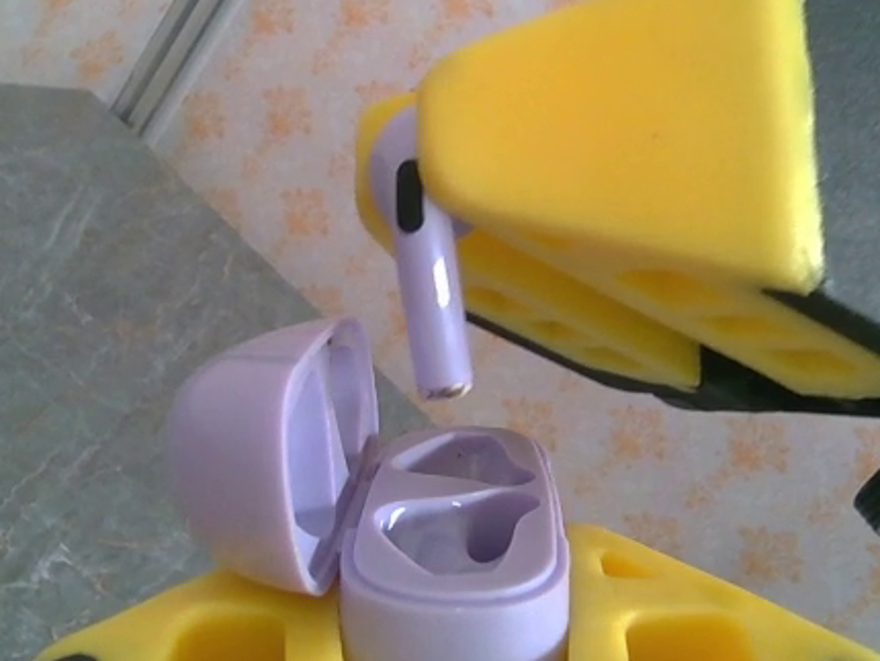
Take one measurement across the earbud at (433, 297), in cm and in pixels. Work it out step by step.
Physical size ≈ 3.1 cm
Edge pixels: (390, 119), (457, 396)
Size in pixels = √((457 - 390)² + (396 - 119)²) = 285 px
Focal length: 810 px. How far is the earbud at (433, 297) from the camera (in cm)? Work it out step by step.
Distance from the camera = focal length · physical size / size in pixels = 810 · 3.1 / 285 = 8.8 cm
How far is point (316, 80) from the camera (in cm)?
73.7
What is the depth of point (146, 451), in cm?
44.7
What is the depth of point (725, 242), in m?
0.07
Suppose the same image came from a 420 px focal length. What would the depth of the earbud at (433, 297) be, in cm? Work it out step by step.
Distance from the camera = focal length · physical size / size in pixels = 420 · 3.1 / 285 = 4.6 cm
